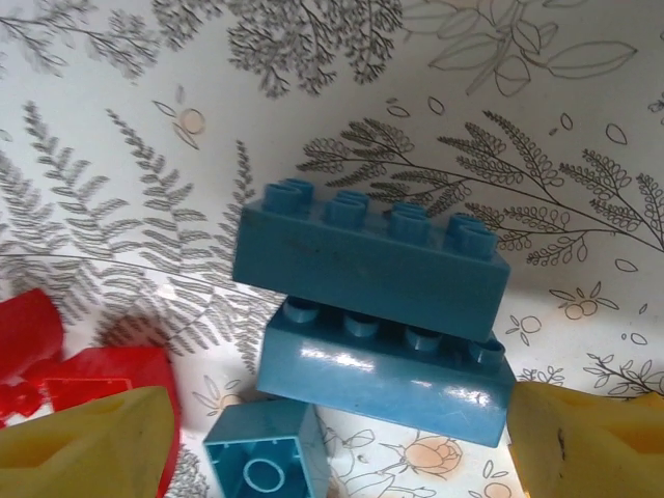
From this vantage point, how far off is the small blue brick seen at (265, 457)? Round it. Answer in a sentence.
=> Measured from the camera, the small blue brick seen at (265, 457) is 0.13 metres away.
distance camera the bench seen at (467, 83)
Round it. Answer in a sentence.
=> The estimated depth of the bench seen at (467, 83) from the camera is 0.11 metres.
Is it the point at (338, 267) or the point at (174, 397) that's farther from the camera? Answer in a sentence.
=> In terms of distance to the camera, between the point at (338, 267) and the point at (174, 397) the larger belongs to the point at (174, 397).
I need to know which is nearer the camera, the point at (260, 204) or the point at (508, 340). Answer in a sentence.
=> Between the point at (260, 204) and the point at (508, 340), the one closer to the camera is the point at (260, 204).
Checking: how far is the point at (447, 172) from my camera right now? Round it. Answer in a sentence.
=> In this image, the depth of the point at (447, 172) is roughly 0.12 metres.
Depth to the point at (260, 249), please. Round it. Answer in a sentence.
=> Looking through the camera, the point at (260, 249) is about 0.10 metres away.
